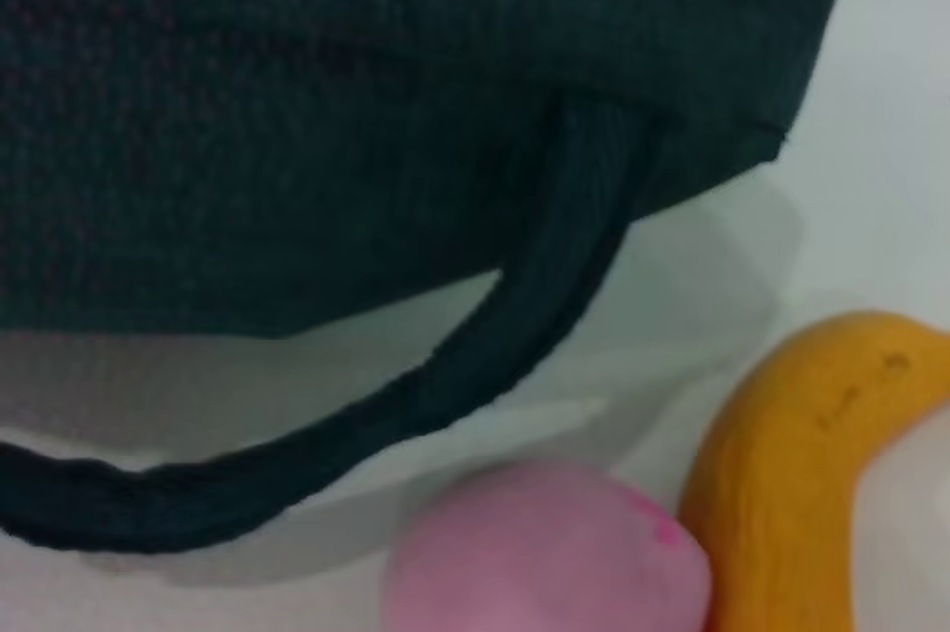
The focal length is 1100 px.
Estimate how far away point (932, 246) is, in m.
0.324
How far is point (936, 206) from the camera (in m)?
0.333
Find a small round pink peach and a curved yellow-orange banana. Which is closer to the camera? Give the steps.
Small round pink peach: pixel (547, 627), depth ≈ 20.7 cm
Curved yellow-orange banana: pixel (818, 531), depth ≈ 23.2 cm
Compare the depths: 20.7 < 23.2
Answer: small round pink peach
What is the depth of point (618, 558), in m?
0.216
